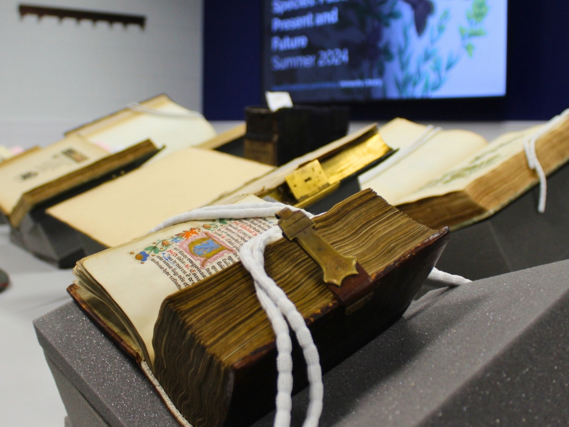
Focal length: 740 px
Is it the illuminated manuscript book at 475,168 or the gold metal object at 316,246 that's farther from the camera? Format: JSON
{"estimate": "illuminated manuscript book"}
How far is the white cotton tie at 535,156 from where the picture was taken in centimetres? Format: JSON
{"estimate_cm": 80.7}
How far off is the dark leather bound book at 291,131 from whoever took this picture in centimetres? Format: JSON
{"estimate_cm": 112.7}
